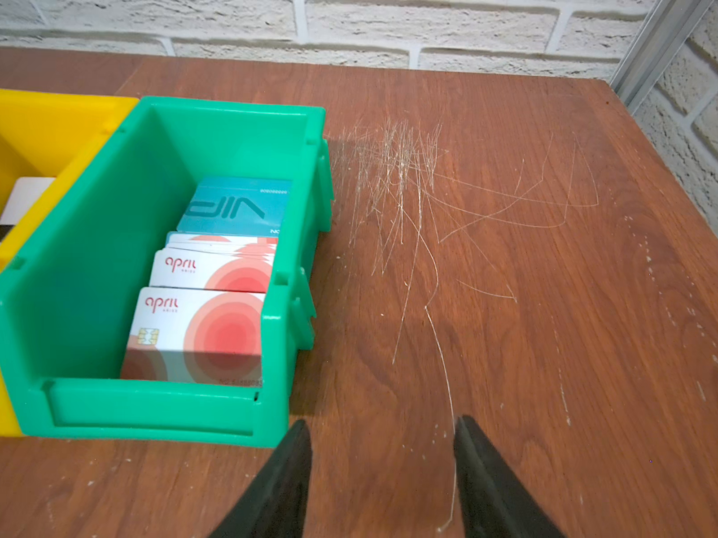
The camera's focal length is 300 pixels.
Calculate the gripper-frame translation, excluding approach, that aligns the gripper with the yellow bin seen at (34, 133). Use mm. Use signs: + is right and up. Answer: -249, 71
distance from fingertips to the green bin seen at (58, 303)? Use mm. Answer: 158
What distance along the pointing axis separates the jaws from the yellow bin seen at (34, 133)? Use mm. Answer: 161
